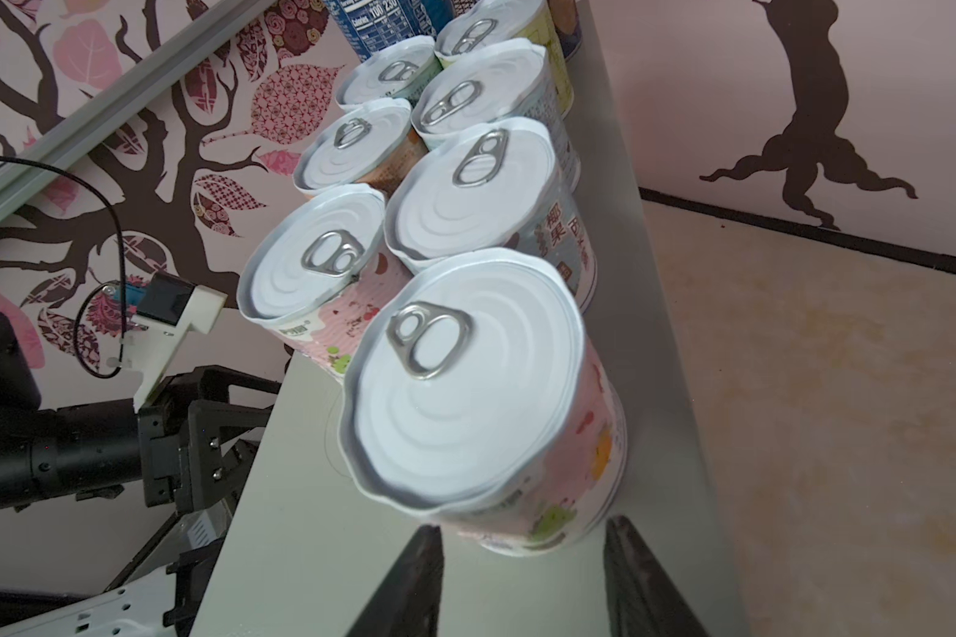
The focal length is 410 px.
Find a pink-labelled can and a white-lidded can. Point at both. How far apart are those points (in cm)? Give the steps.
Pink-labelled can: pixel (324, 274), depth ~ 16.5 cm
White-lidded can: pixel (483, 433), depth ~ 9.4 cm
Offset in the image plane ~ 8.0 cm
Depth offset = 16.5 - 9.4 = 7.1 cm
Distance = sqrt(offset in the image plane**2 + depth offset**2) = sqrt(8.0**2 + 7.1**2) = 10.7 cm
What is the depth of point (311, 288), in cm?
16.4
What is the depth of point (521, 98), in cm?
18.4
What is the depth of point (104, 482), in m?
0.286
